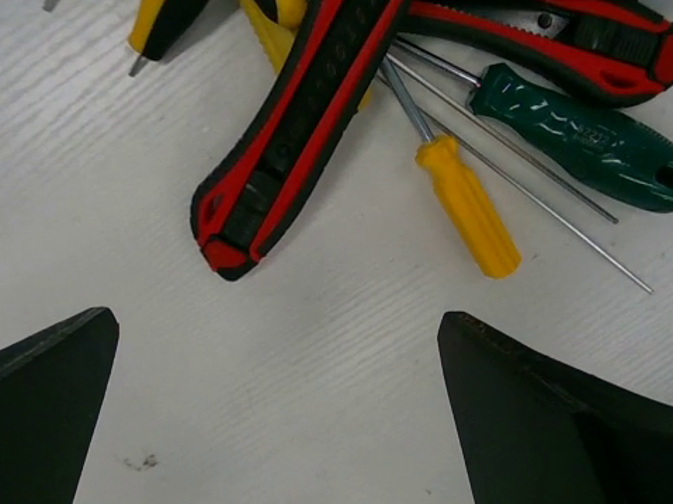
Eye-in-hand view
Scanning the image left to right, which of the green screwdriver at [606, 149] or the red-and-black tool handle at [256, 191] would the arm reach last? the green screwdriver
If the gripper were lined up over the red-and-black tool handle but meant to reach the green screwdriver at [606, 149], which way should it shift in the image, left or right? right
